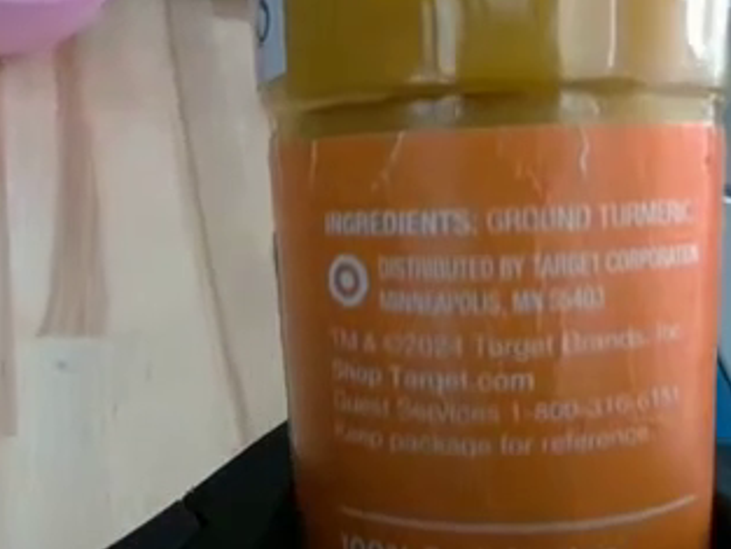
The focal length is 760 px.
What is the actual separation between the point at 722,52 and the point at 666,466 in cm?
3.7

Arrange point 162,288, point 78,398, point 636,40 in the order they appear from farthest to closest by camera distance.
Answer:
point 162,288 > point 78,398 > point 636,40

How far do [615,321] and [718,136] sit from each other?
0.071 ft

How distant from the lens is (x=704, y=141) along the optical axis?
0.219 ft

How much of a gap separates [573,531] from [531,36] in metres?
0.041

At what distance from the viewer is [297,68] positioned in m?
0.070

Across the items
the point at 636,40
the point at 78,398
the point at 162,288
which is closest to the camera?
the point at 636,40

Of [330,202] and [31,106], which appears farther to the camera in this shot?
[31,106]

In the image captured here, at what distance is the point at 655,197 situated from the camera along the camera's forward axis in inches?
2.51

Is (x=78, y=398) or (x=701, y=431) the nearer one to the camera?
(x=701, y=431)

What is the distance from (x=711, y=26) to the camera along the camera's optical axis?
0.215 feet

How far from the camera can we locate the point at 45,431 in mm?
342

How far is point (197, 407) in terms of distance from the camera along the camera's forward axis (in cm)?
37.8

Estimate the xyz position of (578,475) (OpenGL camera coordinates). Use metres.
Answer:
(0.018, -0.017, -0.063)

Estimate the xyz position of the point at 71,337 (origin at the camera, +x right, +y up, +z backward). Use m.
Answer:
(-0.139, -0.030, -0.371)

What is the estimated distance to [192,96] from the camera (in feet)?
1.612

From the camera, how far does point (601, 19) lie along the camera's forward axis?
6.1 centimetres

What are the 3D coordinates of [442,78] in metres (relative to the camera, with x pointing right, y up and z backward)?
(0.006, 0.016, -0.062)

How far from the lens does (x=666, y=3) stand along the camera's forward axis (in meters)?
0.063

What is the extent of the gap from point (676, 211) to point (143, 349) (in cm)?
34.9

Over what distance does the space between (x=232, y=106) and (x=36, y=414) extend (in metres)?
0.238

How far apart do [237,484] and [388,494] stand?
0.020 m
